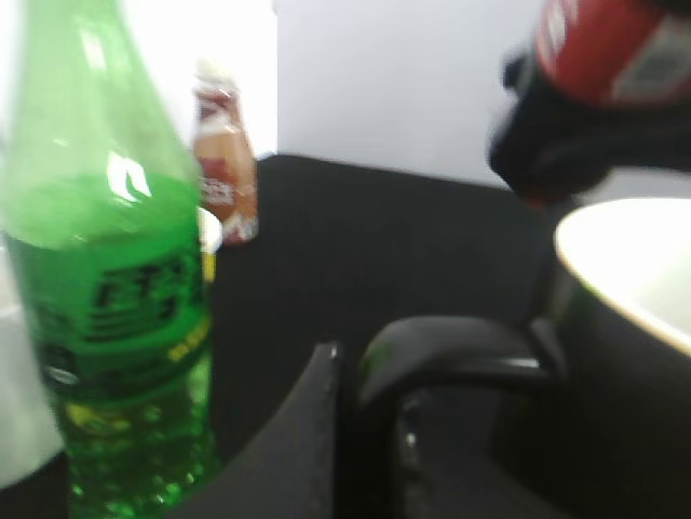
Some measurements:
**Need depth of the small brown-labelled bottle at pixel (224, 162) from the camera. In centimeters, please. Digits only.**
44.7

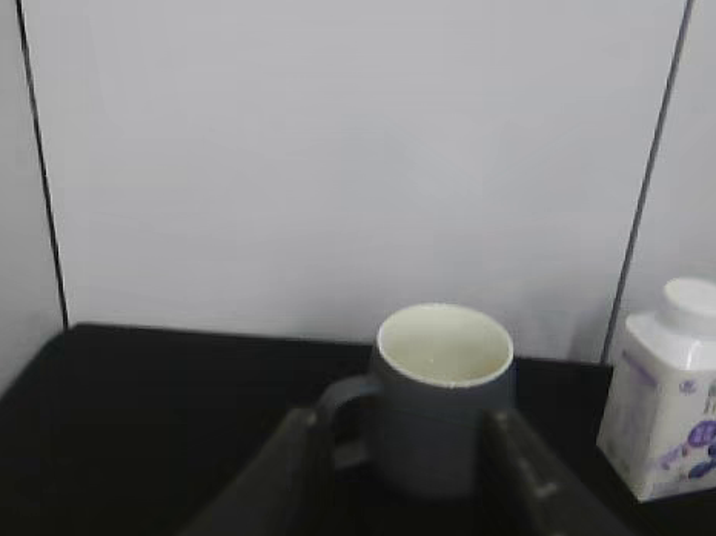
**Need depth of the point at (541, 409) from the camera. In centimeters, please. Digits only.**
50.4

